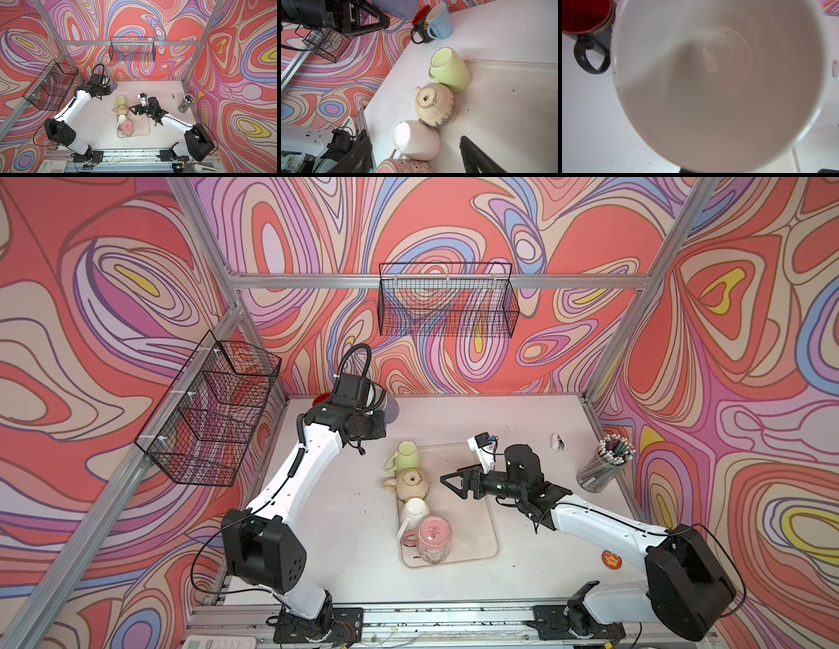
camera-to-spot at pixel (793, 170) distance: 33.9cm.
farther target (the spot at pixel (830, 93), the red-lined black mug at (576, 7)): The spot at pixel (830, 93).
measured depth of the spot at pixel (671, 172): 29.5cm.
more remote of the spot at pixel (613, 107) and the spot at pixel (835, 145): The spot at pixel (835, 145).
